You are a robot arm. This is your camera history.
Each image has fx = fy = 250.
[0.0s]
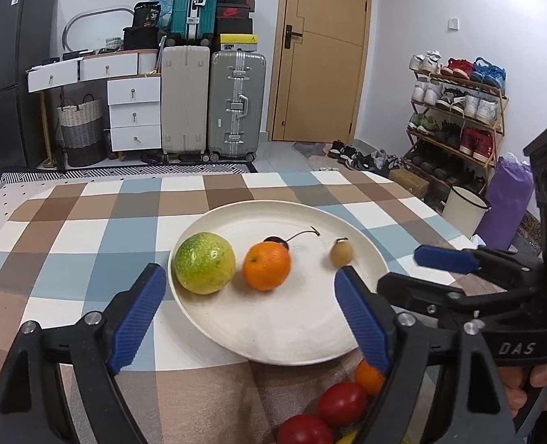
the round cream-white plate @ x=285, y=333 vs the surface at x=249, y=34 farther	the surface at x=249, y=34
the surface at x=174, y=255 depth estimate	198 millimeters
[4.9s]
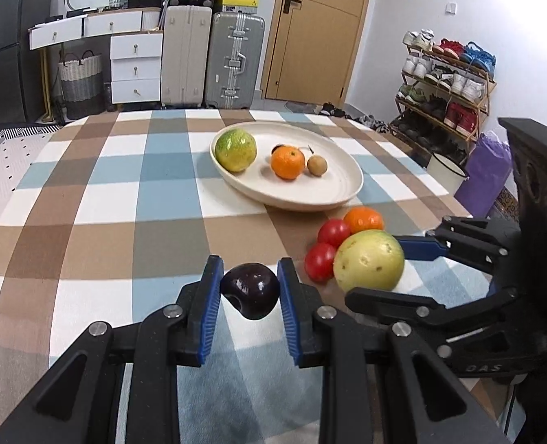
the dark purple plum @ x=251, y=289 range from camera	108 millimeters
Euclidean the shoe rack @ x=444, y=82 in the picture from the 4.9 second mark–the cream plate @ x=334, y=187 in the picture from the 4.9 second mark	1470 millimeters
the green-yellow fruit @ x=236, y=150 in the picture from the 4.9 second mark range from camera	258 millimeters
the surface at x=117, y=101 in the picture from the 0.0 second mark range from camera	1182 millimeters
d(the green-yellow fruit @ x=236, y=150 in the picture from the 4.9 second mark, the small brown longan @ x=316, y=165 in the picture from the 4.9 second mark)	111 millimeters
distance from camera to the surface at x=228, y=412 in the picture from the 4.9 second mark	117 millimeters
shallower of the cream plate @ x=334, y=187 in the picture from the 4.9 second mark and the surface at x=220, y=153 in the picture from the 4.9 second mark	the surface at x=220, y=153 in the picture from the 4.9 second mark
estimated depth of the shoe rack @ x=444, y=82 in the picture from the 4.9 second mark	1080 millimeters
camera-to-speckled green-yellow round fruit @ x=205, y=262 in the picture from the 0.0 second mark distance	172 millimeters
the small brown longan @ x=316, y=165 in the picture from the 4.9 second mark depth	314 millimeters
